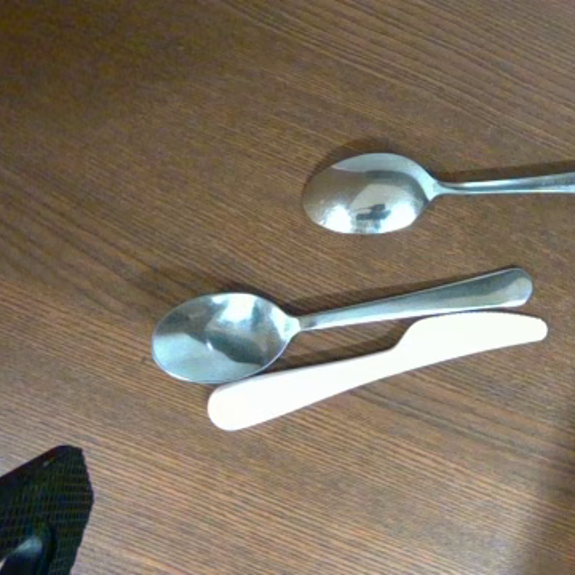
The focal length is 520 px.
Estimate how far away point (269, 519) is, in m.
0.244
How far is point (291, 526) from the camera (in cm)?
24.5
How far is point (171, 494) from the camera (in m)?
0.242
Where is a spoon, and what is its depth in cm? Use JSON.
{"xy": [366, 197], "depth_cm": 26.5}
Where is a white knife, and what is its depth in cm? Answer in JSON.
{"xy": [253, 400], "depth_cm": 24.7}
